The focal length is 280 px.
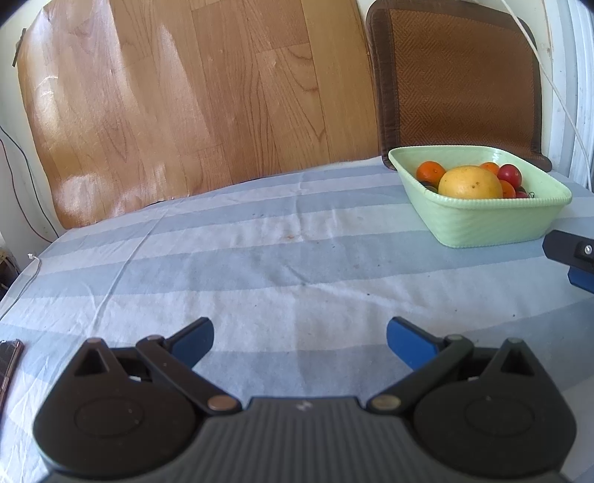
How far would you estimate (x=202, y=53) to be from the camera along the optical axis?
0.348 m

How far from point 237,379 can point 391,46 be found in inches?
18.52

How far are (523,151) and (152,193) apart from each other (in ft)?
2.526

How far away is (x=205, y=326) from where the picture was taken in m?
0.120

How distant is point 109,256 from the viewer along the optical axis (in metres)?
0.321

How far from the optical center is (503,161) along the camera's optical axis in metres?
0.274

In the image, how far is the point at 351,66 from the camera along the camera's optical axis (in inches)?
14.47

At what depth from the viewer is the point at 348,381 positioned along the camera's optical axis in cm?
14.3

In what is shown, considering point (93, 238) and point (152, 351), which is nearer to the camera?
point (152, 351)

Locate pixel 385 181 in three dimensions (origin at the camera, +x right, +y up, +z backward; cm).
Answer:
(11.5, 10.5, -37.2)

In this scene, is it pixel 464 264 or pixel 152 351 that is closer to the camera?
pixel 152 351

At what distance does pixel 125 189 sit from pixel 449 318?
0.593 m

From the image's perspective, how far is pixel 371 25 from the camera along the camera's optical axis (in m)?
0.303

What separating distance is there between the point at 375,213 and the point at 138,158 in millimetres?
460

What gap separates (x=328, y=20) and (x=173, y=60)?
0.875 feet

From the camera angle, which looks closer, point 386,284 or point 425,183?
point 386,284

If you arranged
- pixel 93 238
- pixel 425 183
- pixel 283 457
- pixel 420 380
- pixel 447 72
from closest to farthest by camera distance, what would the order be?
pixel 283 457 → pixel 420 380 → pixel 425 183 → pixel 447 72 → pixel 93 238

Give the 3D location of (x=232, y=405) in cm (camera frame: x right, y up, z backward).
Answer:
(-1.8, -3.7, -6.0)

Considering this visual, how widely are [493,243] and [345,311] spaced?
152 millimetres

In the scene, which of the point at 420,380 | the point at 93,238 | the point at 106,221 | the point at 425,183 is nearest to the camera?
the point at 420,380

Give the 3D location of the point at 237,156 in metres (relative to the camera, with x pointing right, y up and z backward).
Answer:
(-0.119, 0.175, -0.459)

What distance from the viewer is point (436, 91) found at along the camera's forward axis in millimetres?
370

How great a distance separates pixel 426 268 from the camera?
0.676 feet
